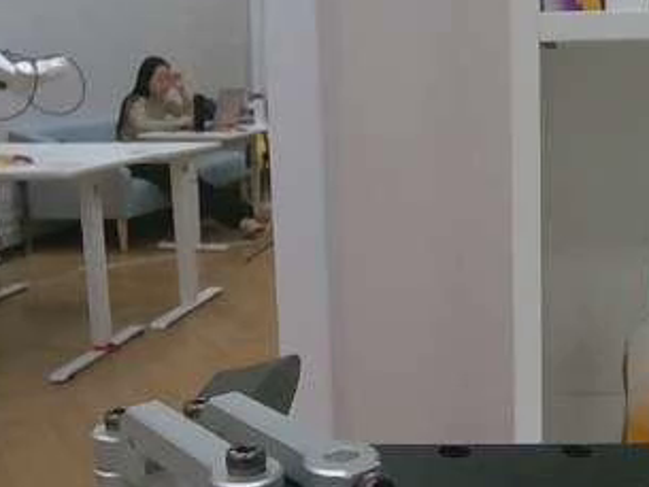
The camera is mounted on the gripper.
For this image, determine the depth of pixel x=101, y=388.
306.7 cm.
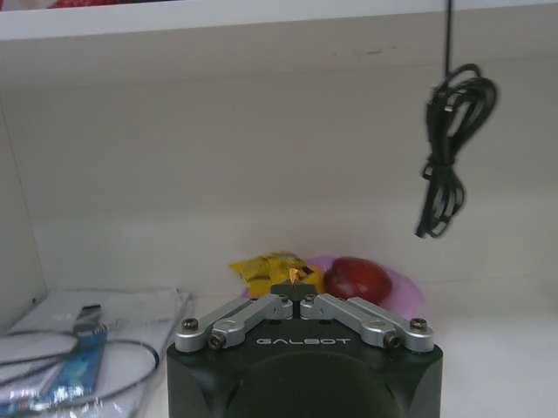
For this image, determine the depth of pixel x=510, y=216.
51.4 cm.
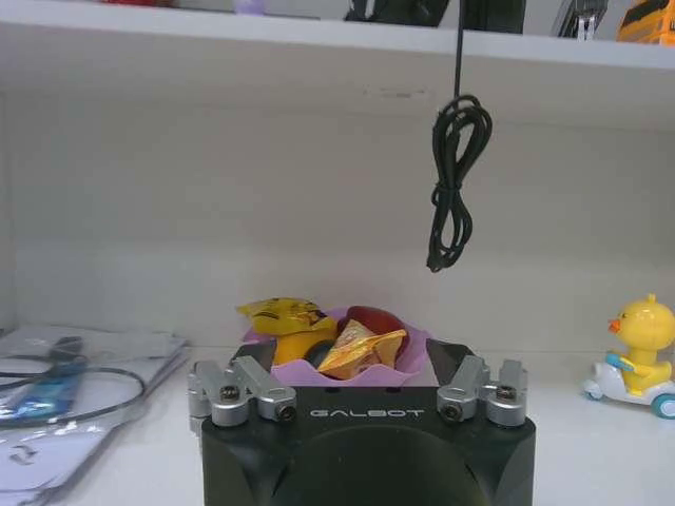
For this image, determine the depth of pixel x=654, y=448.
37.4 cm.
